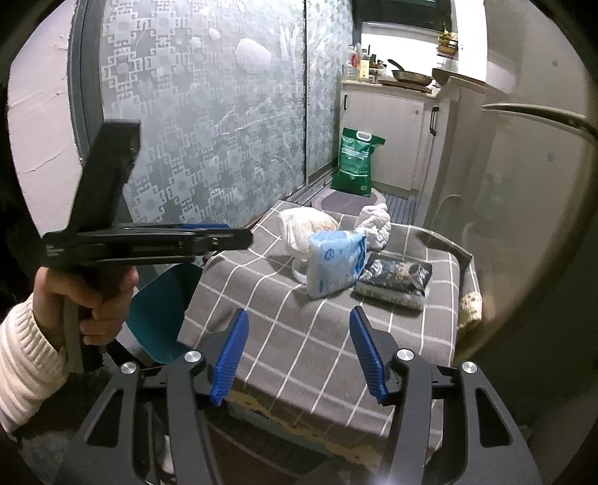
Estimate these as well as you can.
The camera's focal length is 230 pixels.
Tell me whether the spot at <339, 294> is closer to the camera than the spot at <261, 69>.
Answer:
Yes.
Check which of the spot at <126, 353> and the spot at <431, 86> is farther from the camera.
Answer:
The spot at <431, 86>.
Give me the range from the camera to the spot at <147, 203>.
Answer:
471 mm.
Let me know the depth of the spot at <194, 119>.
Answer:
497 mm.
